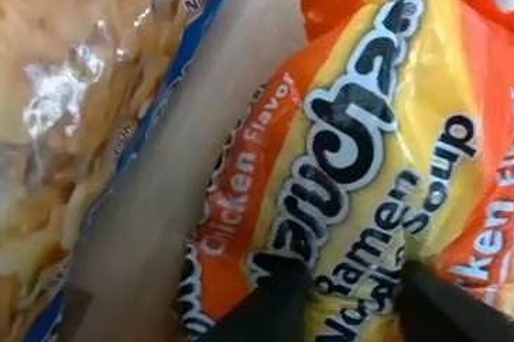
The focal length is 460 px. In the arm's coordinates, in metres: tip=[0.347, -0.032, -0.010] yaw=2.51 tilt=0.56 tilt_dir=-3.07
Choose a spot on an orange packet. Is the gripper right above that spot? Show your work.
Orange packet: pixel (418, 188)
Where the gripper would land: (350, 286)
Error right in the image ≈ -0.001 m
Error up in the image ≈ 0.023 m
Image right, in the arm's axes = (cos(yaw), sin(yaw)) = (cos(2.51), sin(2.51)) = (-0.807, 0.590)
Image up, in the arm's axes = (-sin(yaw), cos(yaw)) = (-0.590, -0.807)
Move = error right * image right + error up * image up = -0.001 * (-0.807, 0.590) + 0.023 * (-0.590, -0.807) = (-0.013, -0.019) m
Goal = tip + move = (0.347, -0.032) + (-0.013, -0.019) = (0.334, -0.051) m
Length of the move = sqrt((-0.013)^2 + (-0.019)^2) = 0.023 m
Lined up (within 0.02 m)? 0.023 >= 0.02, so no
